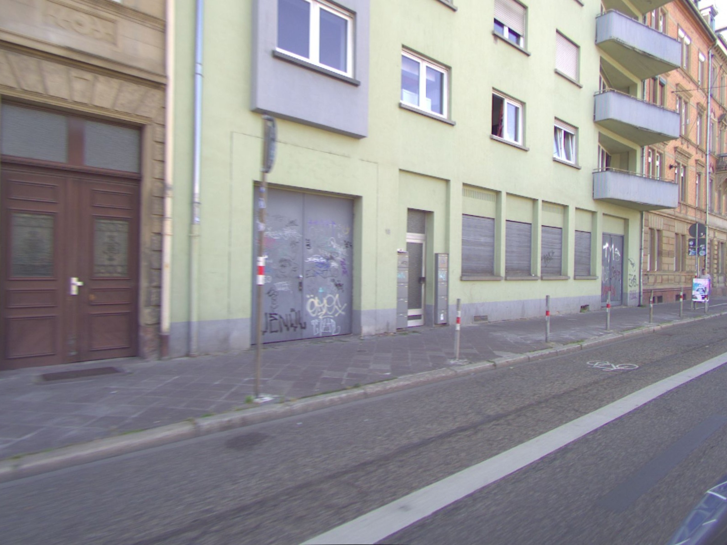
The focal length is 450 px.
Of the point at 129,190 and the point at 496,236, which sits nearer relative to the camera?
the point at 129,190

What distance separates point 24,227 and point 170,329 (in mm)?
2285

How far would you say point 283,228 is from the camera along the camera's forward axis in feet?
27.5

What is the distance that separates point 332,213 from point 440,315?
3780 mm

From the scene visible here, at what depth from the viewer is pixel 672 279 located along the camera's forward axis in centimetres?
2210

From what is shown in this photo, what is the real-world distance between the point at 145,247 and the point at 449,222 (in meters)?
7.04

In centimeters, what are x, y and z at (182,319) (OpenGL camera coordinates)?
(-280, -71, -695)

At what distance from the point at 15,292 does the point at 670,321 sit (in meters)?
15.4

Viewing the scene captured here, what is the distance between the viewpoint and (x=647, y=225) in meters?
19.6

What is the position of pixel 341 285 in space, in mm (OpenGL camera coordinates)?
(-456, -259, -9275)

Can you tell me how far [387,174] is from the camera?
9.67 m

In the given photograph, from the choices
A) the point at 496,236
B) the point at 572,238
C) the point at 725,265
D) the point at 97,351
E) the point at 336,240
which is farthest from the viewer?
the point at 725,265

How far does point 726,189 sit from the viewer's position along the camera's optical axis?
29.1 m

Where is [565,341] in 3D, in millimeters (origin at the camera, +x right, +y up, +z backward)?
(4131, -1366, -9298)

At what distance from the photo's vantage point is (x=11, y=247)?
19.0 feet

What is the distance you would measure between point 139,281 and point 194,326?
41.5 inches

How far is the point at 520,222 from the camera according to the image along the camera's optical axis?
13.6 metres

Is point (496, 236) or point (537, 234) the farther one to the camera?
point (537, 234)

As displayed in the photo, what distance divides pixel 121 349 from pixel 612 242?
1776cm

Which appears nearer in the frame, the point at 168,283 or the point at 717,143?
the point at 168,283

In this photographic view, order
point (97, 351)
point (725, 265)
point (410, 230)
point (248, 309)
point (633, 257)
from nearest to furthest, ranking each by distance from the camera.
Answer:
point (97, 351)
point (248, 309)
point (410, 230)
point (633, 257)
point (725, 265)

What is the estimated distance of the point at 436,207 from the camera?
10.9 meters

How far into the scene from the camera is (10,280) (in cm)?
583
